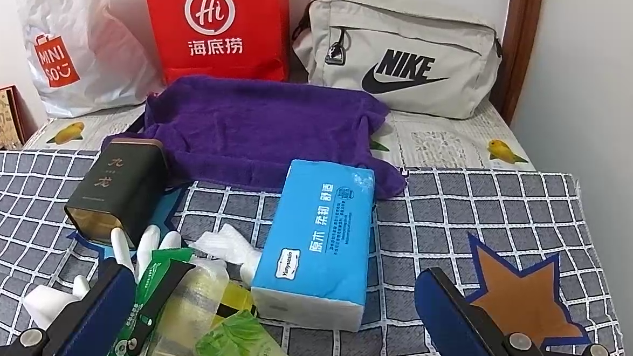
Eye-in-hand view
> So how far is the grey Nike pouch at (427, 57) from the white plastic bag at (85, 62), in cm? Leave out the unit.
55.7
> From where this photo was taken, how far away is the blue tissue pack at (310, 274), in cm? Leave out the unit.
24.3
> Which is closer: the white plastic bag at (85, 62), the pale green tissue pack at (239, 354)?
pale green tissue pack
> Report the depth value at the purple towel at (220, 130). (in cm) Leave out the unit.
48.0
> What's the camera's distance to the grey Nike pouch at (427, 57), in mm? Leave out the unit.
464
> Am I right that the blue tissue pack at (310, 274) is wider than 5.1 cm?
yes
